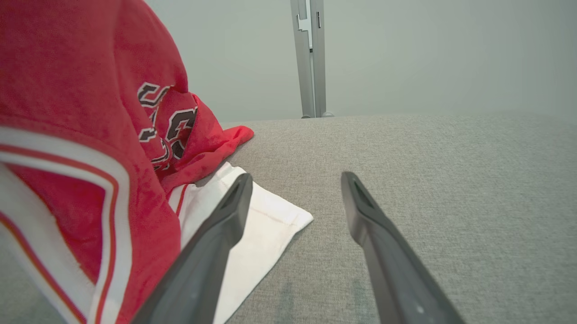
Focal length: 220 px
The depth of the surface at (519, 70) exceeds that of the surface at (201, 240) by 446 millimetres.
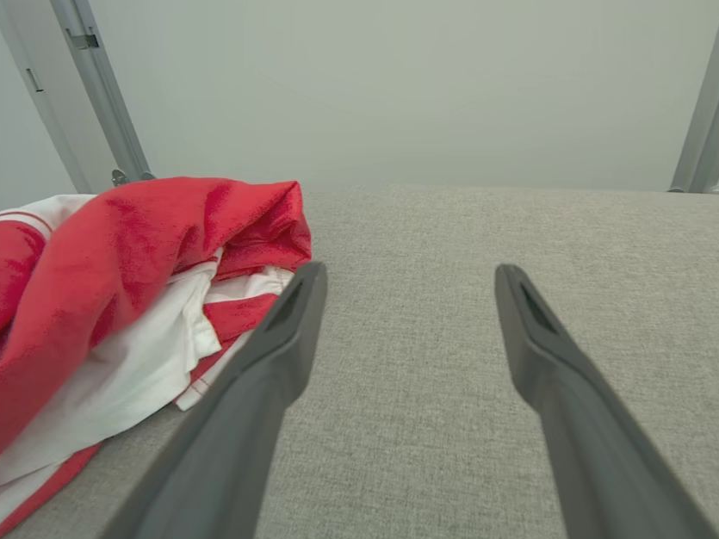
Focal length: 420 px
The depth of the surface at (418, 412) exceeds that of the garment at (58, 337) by 41 millimetres.
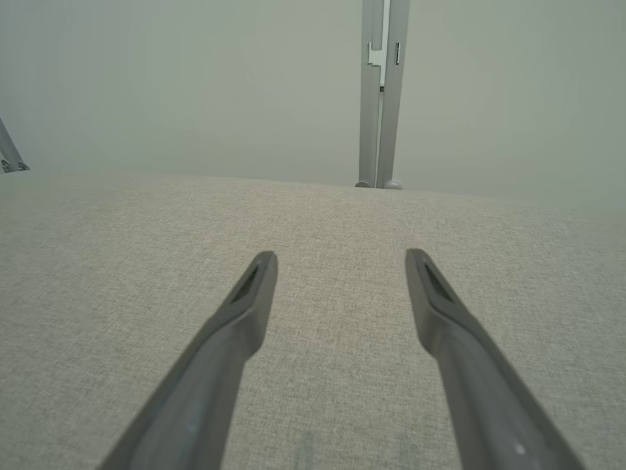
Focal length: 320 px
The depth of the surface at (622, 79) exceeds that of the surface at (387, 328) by 267 millimetres.
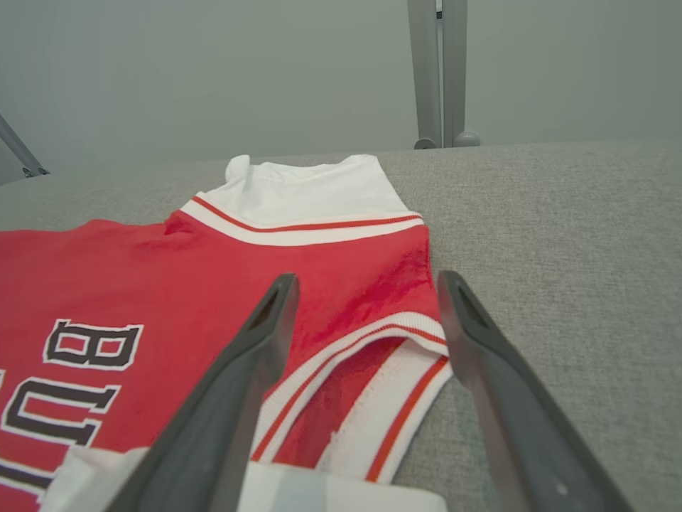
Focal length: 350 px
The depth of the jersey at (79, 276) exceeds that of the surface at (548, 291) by 76 millimetres.
